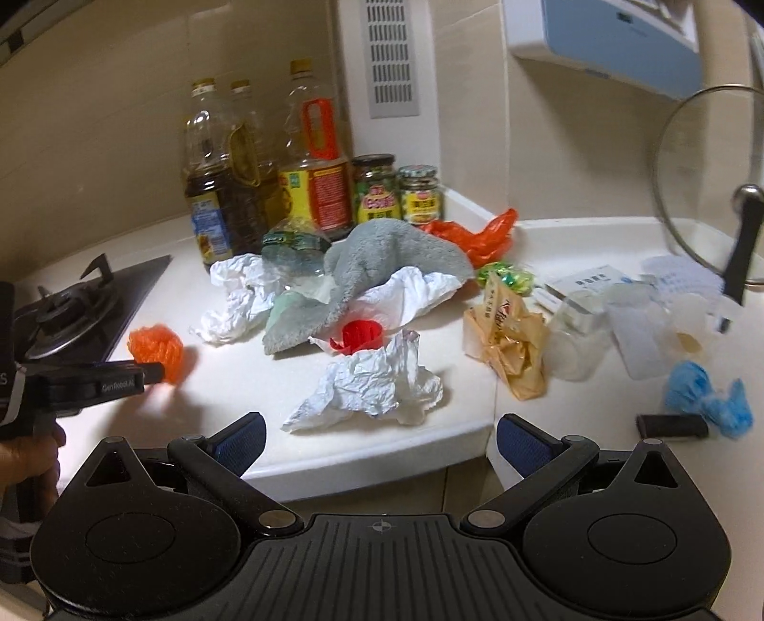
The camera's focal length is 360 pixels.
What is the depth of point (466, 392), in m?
0.259
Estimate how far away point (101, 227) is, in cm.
59.7
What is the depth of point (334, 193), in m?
0.499
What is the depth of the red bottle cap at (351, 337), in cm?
29.7
